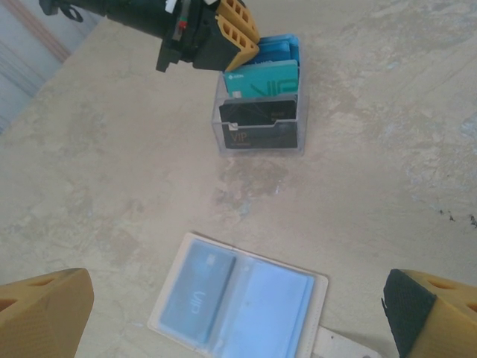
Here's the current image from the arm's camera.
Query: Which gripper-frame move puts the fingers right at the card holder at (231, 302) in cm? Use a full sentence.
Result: To touch the card holder at (231, 302), the robot must shift its gripper 0.8 cm left, 16.6 cm down and 13.2 cm forward.
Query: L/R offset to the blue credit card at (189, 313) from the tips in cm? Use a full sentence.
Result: To be in line with the blue credit card at (189, 313), the fingertips should slide 5.0 cm left.
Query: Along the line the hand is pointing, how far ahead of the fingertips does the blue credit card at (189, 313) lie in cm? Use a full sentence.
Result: The along-axis distance from the fingertips to the blue credit card at (189, 313) works out to 13.2 cm.
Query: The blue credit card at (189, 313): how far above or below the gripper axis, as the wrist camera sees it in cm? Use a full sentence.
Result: Measured in the wrist cam image, the blue credit card at (189, 313)'s vertical distance from the end effector's aim line is 18.2 cm down.
